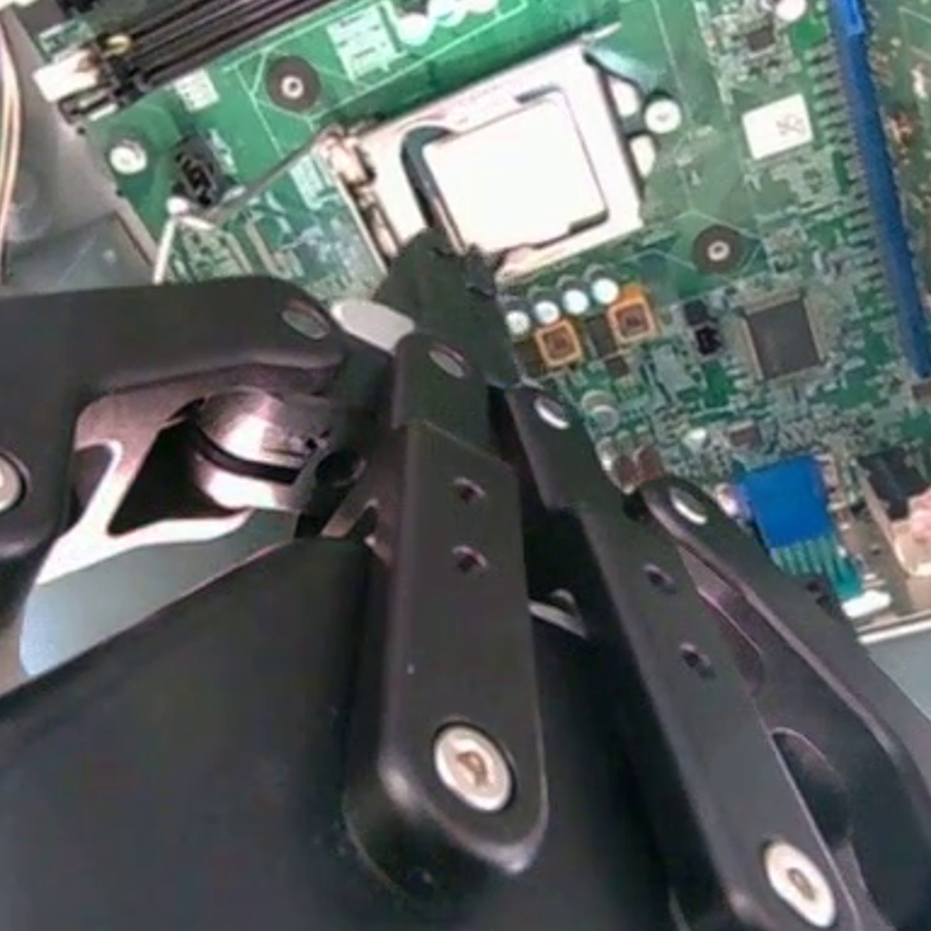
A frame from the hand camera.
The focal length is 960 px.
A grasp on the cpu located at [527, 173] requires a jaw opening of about 36 mm.
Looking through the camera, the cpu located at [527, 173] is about 219 mm away.
